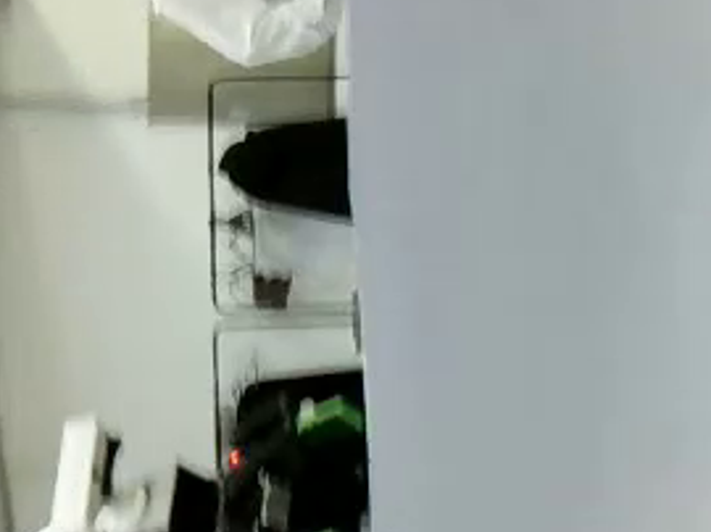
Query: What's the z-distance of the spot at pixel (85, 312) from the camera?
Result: approx. 4.72 m
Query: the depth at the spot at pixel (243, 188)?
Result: approx. 4.25 m
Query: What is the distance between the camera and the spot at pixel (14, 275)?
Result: approx. 4.68 m
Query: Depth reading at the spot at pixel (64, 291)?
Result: approx. 4.70 m
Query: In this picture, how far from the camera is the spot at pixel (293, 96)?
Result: approx. 4.62 m
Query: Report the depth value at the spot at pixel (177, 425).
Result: approx. 4.81 m
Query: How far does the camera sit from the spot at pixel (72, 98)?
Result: approx. 4.60 m
